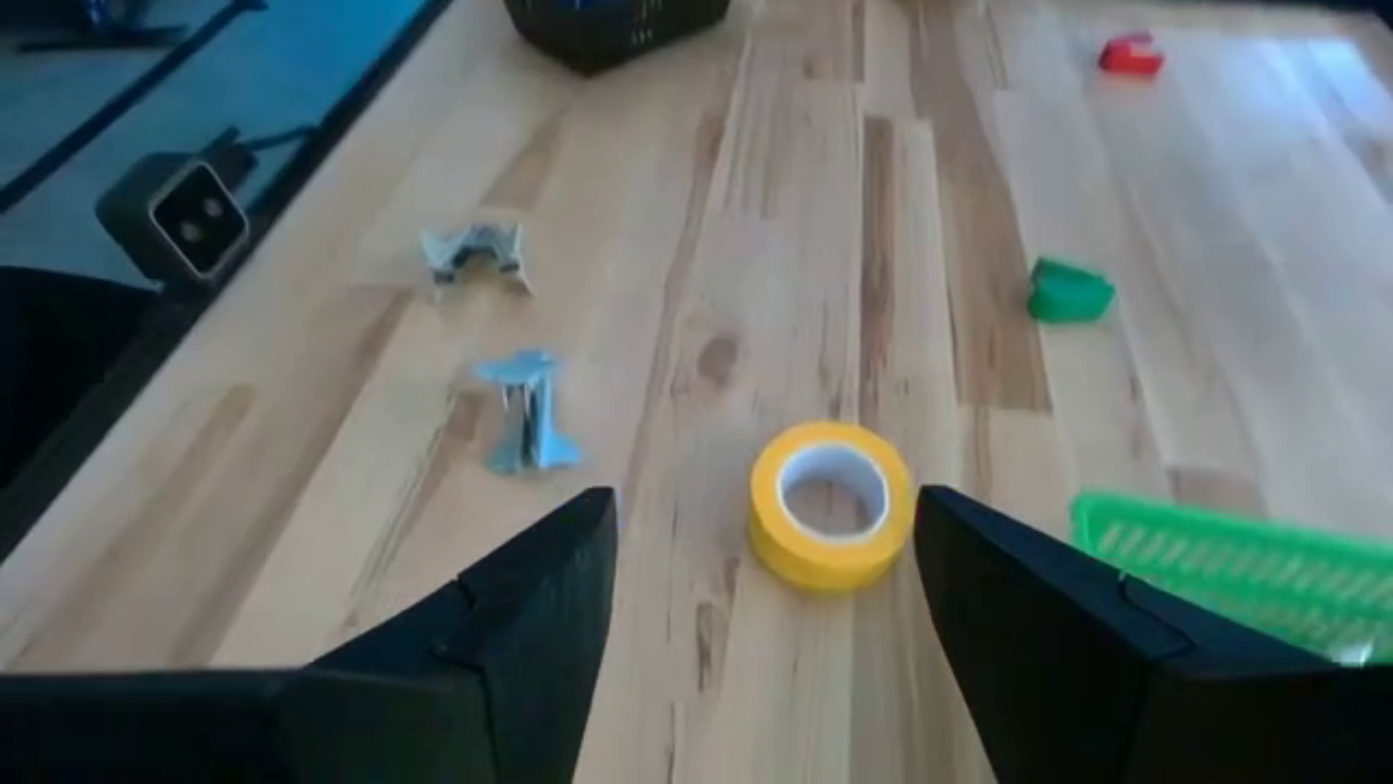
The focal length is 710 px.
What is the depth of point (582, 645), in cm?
8.5
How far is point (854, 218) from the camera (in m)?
0.399
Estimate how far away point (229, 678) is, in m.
0.035
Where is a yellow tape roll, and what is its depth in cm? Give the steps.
Location: (834, 454)
Endpoints: (832, 423), (832, 591)
Apparent size = 591 - 423 = 168 px
Real size: about 6.5 cm
Depth = focal length * real size / apparent size = 710 * 6.5 / 168 = 27.5 cm
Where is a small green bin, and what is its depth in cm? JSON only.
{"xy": [1298, 580], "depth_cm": 22.8}
